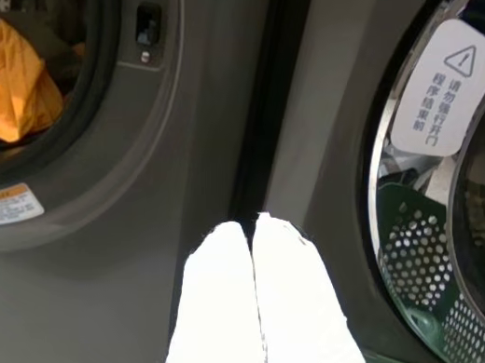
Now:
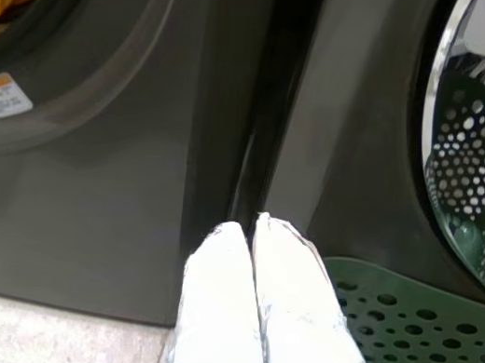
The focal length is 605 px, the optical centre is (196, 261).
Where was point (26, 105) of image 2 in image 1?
[38, 211]
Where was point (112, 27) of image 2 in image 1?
[115, 143]
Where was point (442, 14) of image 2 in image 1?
[373, 123]
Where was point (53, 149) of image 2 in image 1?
[60, 246]
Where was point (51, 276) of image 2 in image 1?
out of view
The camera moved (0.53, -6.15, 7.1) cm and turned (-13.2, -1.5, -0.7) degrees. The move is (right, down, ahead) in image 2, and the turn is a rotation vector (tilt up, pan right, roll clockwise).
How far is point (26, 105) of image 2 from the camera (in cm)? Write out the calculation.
Same point in image 1: (38, 211)
Lens distortion: small
Corrected for the turn = (38, 211) rotated by (13.2, 1.5, 0.7) degrees = (49, 64)
Parallax in y = 64 − 105 = -41 px
Pixels from centre = 64 − 261 = -197 px
Depth = (focal length × move down − pixels from centre × move ahead) / parallax = (605 × (-6.15) − (-197) × 7.1) / (-41) = (-3720.75 − (-1398.7)) / (-41) = -2322.05 / (-41) = 56.6 cm
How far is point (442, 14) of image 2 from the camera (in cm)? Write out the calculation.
Same point in image 1: (373, 123)
Lens distortion: small
Corrected for the turn = (373, 123) rotated by (13.2, 1.5, 0.7) degrees = (409, -34)
Parallax in y = -34 − 14 = -48 px
Pixels from centre = -34 − 261 = -295 px
Depth = (focal length × move down − pixels from centre × move ahead) / parallax = (605 × (-6.15) − (-295) × 7.1) / (-48) = (-3720.75 − (-2094.5)) / (-48) = -1626.25 / (-48) = 33.9 cm
